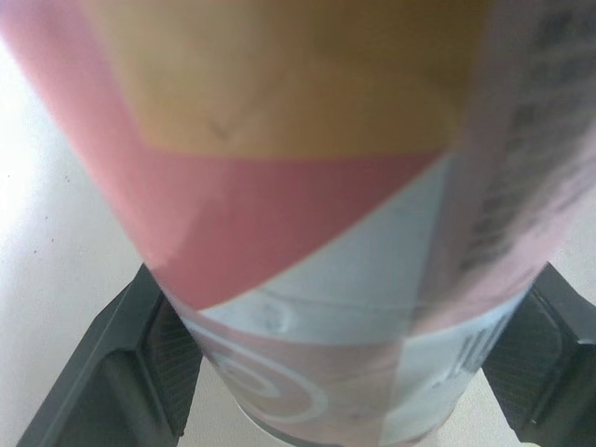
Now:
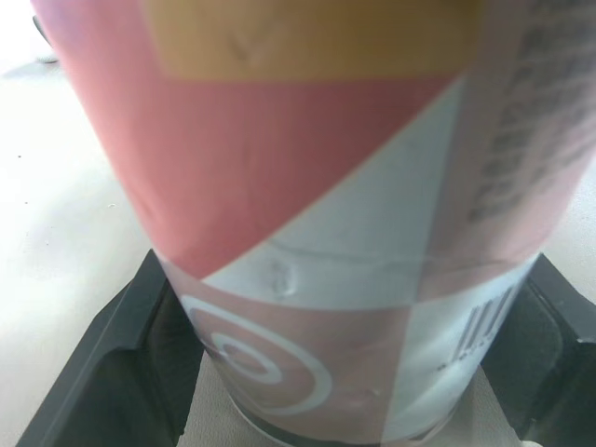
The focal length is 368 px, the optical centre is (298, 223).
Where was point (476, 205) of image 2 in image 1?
moved
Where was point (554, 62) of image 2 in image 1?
moved
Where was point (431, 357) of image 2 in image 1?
moved
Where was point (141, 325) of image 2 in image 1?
on the gripper
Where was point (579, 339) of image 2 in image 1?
on the gripper
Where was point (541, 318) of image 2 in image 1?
on the gripper
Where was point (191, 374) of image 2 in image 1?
on the gripper
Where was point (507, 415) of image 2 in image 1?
on the gripper
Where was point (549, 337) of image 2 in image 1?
on the gripper
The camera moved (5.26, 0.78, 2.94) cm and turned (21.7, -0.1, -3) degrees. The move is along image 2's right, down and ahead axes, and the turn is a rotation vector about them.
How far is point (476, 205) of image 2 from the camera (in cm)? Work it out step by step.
Match in image 1: it moved, so can't triangulate
Depth: about 4.8 cm
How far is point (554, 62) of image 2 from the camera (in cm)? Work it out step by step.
Match in image 1: it moved, so can't triangulate
Depth: about 4.0 cm
